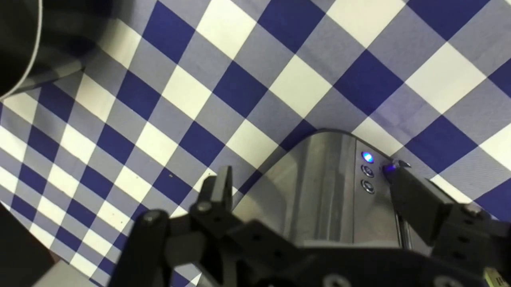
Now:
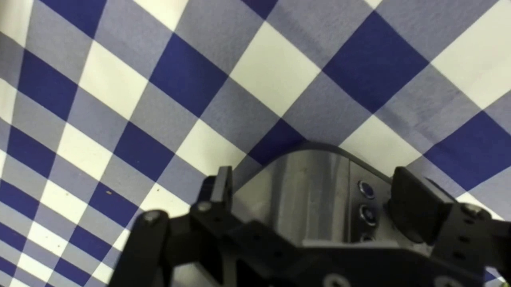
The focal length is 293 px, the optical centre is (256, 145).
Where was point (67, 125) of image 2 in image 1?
[147, 123]
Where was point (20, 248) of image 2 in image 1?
[89, 225]
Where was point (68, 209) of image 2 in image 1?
[135, 190]
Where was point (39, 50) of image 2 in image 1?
[138, 71]
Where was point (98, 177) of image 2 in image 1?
[164, 164]
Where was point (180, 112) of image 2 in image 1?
[232, 114]
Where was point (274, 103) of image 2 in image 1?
[299, 108]
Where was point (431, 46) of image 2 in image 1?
[404, 72]
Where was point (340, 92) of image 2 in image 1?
[345, 101]
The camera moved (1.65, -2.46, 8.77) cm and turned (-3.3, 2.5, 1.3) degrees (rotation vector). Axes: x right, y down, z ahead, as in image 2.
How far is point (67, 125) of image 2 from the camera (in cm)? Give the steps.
In image 1: (147, 123)
Lens distortion: small
With the camera's turn undone = (147, 123) rotated by (3.3, -2.5, -1.3) degrees = (131, 108)
Parallax in x = 131 - 67 = 64 px
Pixels from centre = 131 - 256 = -125 px
Depth = (focal length * move right - pixels from centre * move ahead) / parallax = (293 * 1.65 - (-125) * 8.77) / 64 = (483.45 - (-1096.25)) / 64 = 1579.7 / 64 = 24.7 cm
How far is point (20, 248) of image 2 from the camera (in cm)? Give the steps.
In image 1: (89, 225)
Lens distortion: small
With the camera's turn undone = (89, 225) rotated by (3.3, -2.5, -1.3) degrees = (76, 213)
Parallax in x = 76 - 20 = 56 px
Pixels from centre = 76 - 256 = -180 px
Depth = (focal length * move right - pixels from centre * move ahead) / parallax = (293 * 1.65 - (-180) * 8.77) / 56 = (483.45 - (-1578.6)) / 56 = 2062.05 / 56 = 36.8 cm
